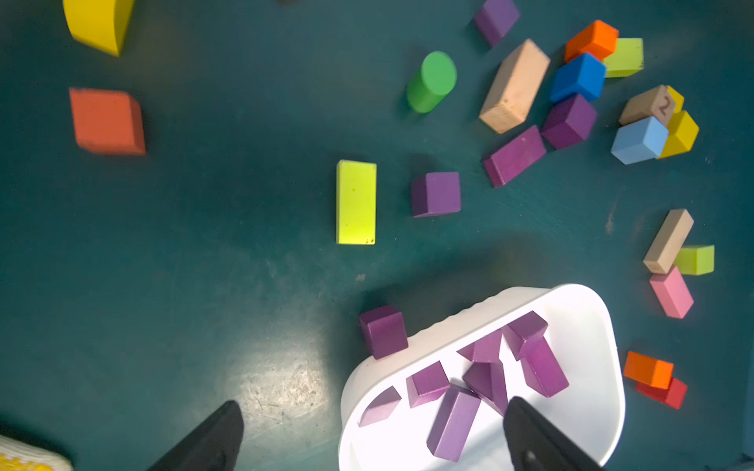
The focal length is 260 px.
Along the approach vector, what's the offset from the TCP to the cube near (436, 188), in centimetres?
14.3 centimetres more.
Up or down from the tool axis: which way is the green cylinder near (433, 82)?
It's up.
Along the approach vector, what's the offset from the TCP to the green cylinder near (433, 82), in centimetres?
17.1 centimetres more.
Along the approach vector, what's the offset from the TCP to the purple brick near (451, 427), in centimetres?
8.6 centimetres more.
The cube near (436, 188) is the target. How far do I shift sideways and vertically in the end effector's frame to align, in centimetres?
The gripper should go 5.0 centimetres right and 3.8 centimetres up.
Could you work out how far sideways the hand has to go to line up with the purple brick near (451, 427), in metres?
About 0.073 metres right.
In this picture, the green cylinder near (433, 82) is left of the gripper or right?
Going by the photo, right.
